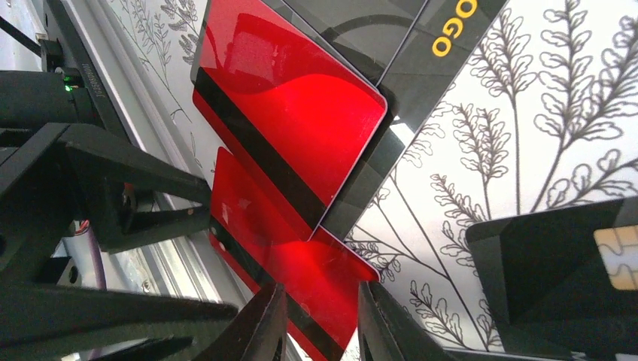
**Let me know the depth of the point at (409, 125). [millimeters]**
The camera is separated from the point at (409, 125) by 78 millimeters.

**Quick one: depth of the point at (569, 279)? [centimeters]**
From where the picture was taken, the point at (569, 279) is about 6.1 centimeters away.

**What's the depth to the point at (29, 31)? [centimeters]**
The point at (29, 31) is at a depth of 32.7 centimeters.

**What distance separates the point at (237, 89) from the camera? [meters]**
The point at (237, 89) sits 0.119 meters from the camera.

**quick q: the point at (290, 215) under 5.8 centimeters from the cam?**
no

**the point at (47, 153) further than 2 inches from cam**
yes

